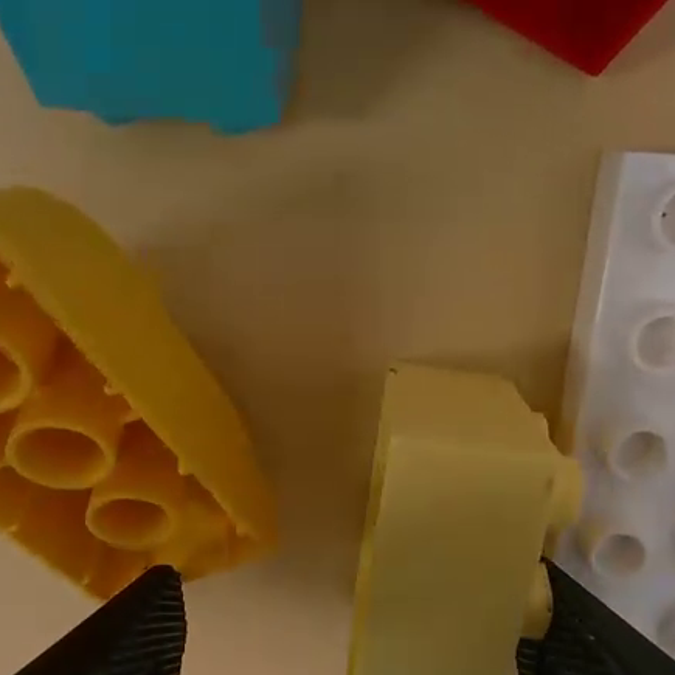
In the picture, do the jaws of the gripper sit to the left or to the right of the yellow block at column 8, row 343?
Right
To get to the yellow block at column 8, row 343 in this view, which way must the blue block at column 211, row 61 slide, left or right?
Left
With the blue block at column 211, row 61 as the reference, is the yellow block at column 8, row 343 down or up on screen?
Down
